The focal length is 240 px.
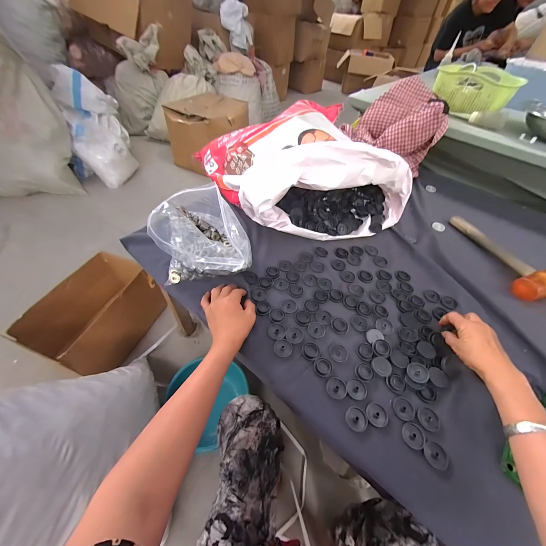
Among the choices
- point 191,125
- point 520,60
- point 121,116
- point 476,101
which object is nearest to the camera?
point 476,101

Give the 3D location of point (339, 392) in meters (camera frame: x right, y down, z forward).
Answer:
(0.111, 0.201, 0.405)

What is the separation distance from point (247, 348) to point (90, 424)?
37.2 centimetres

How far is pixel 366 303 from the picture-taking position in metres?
0.516

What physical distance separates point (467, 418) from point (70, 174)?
7.405ft

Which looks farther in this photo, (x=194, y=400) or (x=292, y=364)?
(x=292, y=364)

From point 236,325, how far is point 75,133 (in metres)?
1.963

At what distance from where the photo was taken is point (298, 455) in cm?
73.7

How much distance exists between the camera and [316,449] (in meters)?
0.712

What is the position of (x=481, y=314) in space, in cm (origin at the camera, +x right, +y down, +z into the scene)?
(44.7, 8.8, 51.8)

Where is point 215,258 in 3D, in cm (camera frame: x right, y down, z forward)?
(-11.8, -3.0, 49.0)

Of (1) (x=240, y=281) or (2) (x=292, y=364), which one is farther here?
(1) (x=240, y=281)

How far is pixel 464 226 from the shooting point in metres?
0.684

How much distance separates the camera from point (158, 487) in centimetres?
25.5

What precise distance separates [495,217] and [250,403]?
0.971 m

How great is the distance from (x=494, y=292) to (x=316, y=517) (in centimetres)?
73.1

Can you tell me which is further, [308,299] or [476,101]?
[476,101]

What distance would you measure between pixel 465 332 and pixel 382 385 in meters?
0.170

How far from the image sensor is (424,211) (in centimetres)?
74.4

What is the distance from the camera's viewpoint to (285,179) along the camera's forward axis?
20.86 inches

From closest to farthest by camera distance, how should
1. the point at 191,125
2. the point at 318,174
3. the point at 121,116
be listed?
1. the point at 318,174
2. the point at 191,125
3. the point at 121,116

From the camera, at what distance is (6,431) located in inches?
15.46

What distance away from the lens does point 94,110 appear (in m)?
1.751
